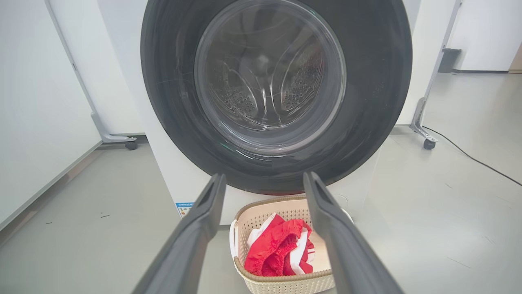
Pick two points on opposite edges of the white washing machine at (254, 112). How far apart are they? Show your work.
Real size: about 51.7 cm
Edges: (139, 112), (399, 112)
Apparent size = 399 - 139 = 260 px
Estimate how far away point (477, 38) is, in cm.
230.0
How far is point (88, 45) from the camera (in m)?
0.846
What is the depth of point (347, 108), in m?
0.399
